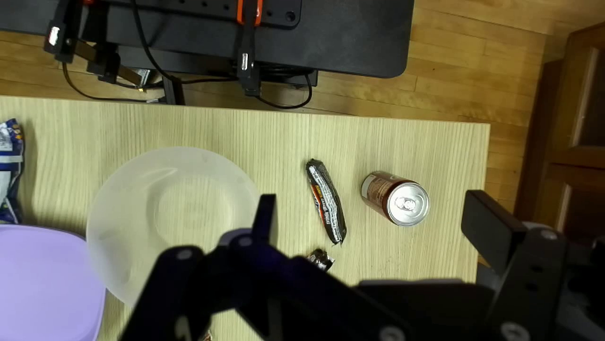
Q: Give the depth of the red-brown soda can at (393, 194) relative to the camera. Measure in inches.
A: 16.1
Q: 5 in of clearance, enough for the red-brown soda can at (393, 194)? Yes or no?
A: yes
